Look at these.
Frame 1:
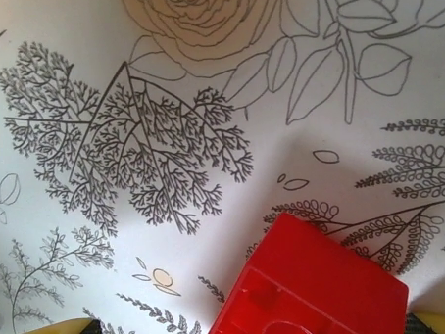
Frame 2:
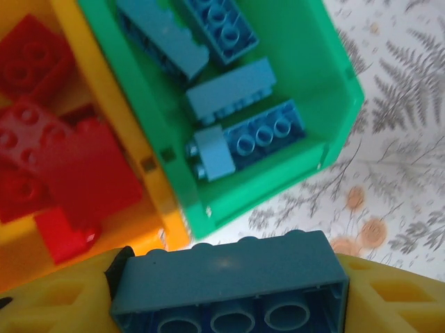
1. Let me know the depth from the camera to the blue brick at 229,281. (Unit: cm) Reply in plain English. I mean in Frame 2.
Measured from the camera, the blue brick at 229,281 is 7.3 cm away.
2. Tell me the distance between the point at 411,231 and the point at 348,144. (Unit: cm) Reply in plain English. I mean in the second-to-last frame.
Straight-line distance, the point at 411,231 to the point at 348,144: 2.3 cm.
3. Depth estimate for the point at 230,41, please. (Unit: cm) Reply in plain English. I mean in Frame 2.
The point at 230,41 is at a depth of 19.2 cm.
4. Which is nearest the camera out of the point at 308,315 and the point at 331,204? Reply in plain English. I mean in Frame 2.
Of the point at 308,315 and the point at 331,204, the one in front from the camera's view is the point at 308,315.
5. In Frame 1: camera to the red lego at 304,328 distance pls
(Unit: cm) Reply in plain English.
The scene depth at the red lego at 304,328 is 7.3 cm.
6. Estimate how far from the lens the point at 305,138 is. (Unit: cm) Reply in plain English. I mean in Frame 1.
Judging by eye, the point at 305,138 is 8.0 cm from the camera.
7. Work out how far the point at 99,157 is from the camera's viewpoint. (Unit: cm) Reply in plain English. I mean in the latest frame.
The distance between the lens and the point at 99,157 is 11.8 cm.
